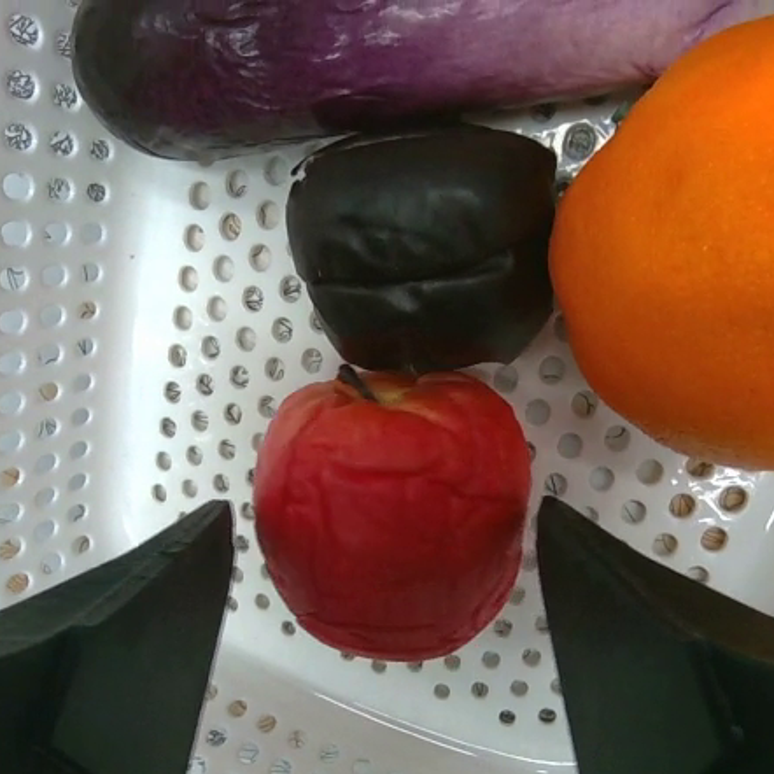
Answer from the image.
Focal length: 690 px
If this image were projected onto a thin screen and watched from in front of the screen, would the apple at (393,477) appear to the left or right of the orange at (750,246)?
left

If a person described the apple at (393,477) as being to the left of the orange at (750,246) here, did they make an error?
no

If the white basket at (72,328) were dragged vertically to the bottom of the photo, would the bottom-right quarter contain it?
no

